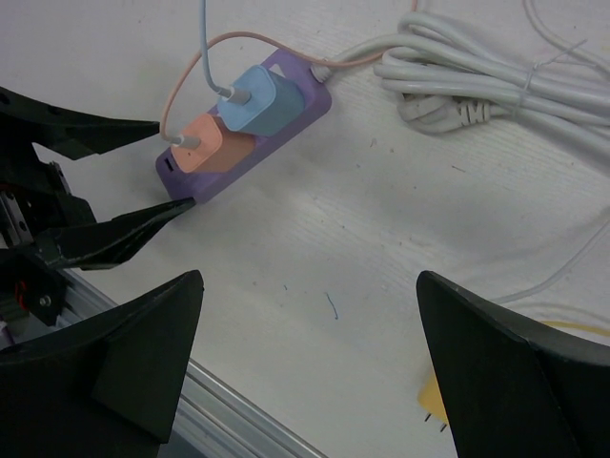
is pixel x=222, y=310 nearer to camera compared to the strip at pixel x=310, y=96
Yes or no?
No
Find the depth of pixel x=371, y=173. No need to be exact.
Roughly 28cm from the viewpoint.
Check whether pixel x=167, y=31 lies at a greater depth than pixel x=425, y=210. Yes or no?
Yes
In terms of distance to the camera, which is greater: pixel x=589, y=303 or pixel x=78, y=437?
That would be pixel x=589, y=303.
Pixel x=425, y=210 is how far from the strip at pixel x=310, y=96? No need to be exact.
Close to 12cm.
